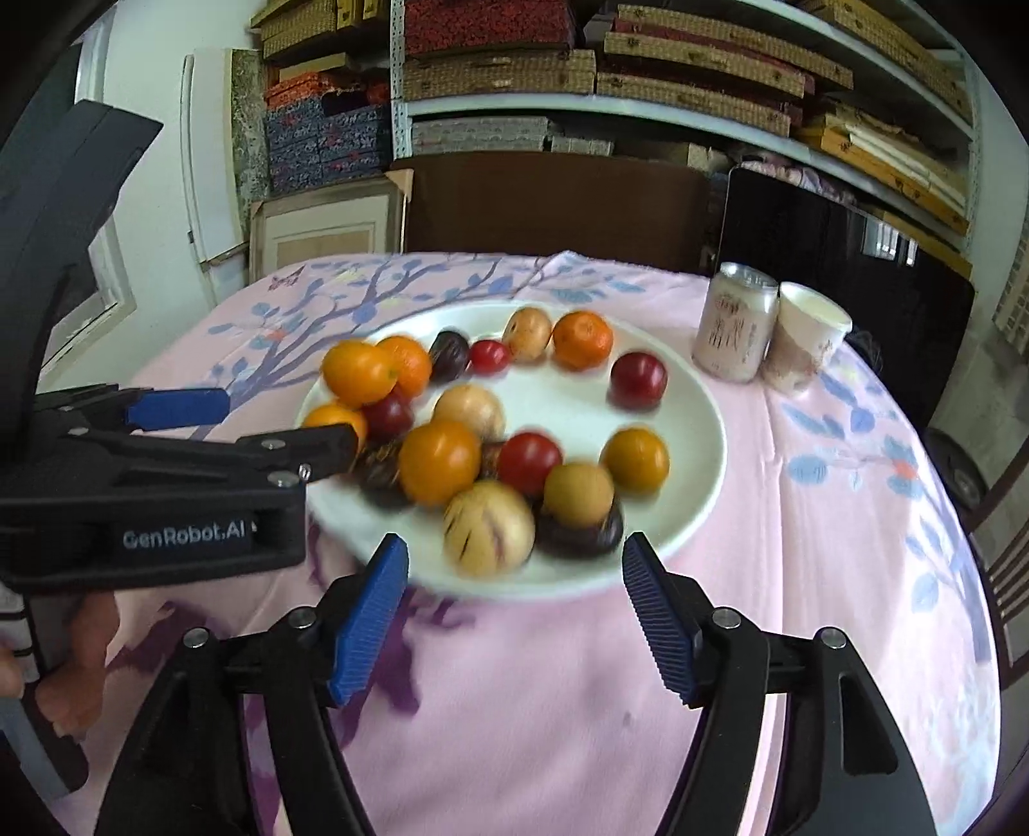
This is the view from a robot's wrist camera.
**If the paper cup were nudged slightly to the right in the image, would the gap between it and the orange seen at [584, 341] in the photo shrink?**
no

**Would a gripper moving from the orange seen at [584, 341] to the paper cup need to go leftward in the frame?**
no

